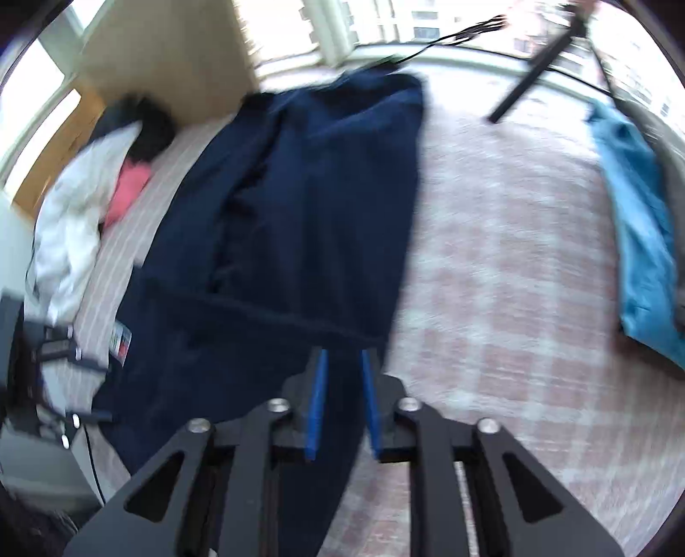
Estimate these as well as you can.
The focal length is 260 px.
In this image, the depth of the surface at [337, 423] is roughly 12.7cm.
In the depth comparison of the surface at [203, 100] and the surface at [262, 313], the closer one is the surface at [262, 313].
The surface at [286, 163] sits 20.3cm from the camera.
